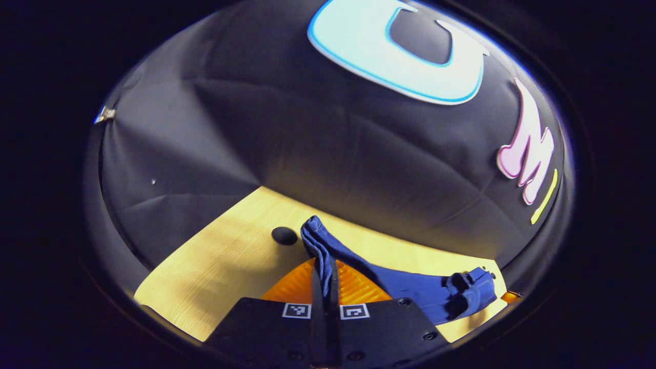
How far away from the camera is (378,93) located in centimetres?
17.4

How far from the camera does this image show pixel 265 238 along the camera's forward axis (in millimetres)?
283

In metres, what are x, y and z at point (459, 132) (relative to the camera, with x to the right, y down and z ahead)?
(0.197, -0.092, 0.172)

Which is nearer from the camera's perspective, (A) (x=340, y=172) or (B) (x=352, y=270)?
(B) (x=352, y=270)

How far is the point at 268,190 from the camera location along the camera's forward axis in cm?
40.8

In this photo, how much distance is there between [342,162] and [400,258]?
29.7 centimetres

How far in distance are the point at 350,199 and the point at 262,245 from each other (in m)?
0.203

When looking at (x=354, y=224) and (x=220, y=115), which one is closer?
(x=220, y=115)

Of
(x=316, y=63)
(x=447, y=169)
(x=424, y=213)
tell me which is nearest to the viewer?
(x=316, y=63)

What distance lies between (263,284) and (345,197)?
24.2cm

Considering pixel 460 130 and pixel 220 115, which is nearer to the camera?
pixel 460 130

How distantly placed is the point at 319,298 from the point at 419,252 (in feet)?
1.360

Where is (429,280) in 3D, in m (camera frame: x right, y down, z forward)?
(0.232, 0.239, 0.260)

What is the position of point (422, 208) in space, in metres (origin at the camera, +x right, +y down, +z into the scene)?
(0.197, 0.050, 0.298)

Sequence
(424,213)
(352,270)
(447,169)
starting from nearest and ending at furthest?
(352,270), (447,169), (424,213)

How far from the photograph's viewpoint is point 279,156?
30.0 cm

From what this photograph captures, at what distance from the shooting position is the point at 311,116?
0.225 meters

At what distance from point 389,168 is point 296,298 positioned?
244mm

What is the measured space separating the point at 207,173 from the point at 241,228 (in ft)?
0.549

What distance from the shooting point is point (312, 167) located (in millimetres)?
300

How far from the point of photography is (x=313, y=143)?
26.1 cm

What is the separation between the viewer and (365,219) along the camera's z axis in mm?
375

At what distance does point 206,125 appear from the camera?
0.823ft
